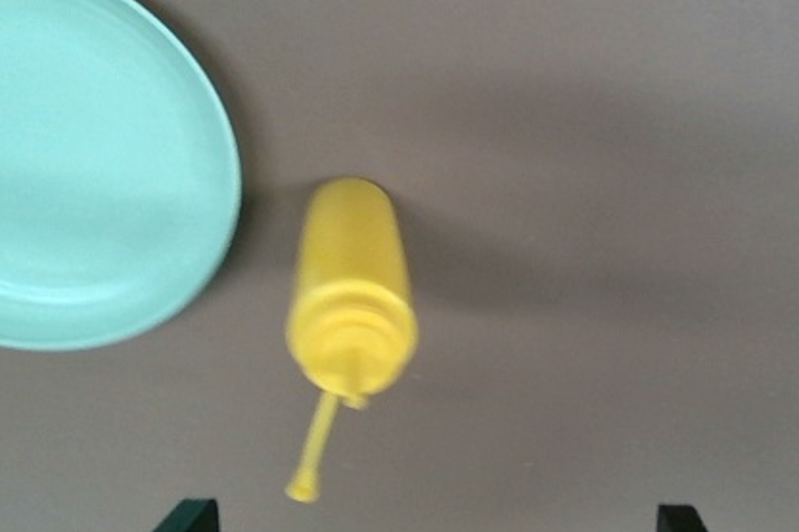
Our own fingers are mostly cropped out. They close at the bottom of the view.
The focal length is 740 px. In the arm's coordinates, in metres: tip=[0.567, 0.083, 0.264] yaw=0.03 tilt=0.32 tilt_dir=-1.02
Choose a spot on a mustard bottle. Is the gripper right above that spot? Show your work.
Mustard bottle: pixel (349, 297)
Going straight down, the gripper lands at: (390, 178)
Error right in the picture ≈ -0.021 m
Error up in the picture ≈ -0.003 m
Picture right, in the arm's axes = (cos(yaw), sin(yaw)) = (cos(0.03), sin(0.03)) = (1.000, 0.030)
Picture up, in the arm's axes = (-sin(yaw), cos(yaw)) = (-0.030, 1.000)
Move = error right · picture right + error up · picture up = -0.021 · (1.000, 0.030) + (-0.003) · (-0.030, 1.000) = (-0.021, -0.004) m
Goal = tip + move = (0.567, 0.083) + (-0.021, -0.004) = (0.546, 0.079) m
Length of the move = √((-0.021)² + (-0.004)²) = 0.021 m
Lined up (within 0.02 m)? 0.021 ≥ 0.02, so no
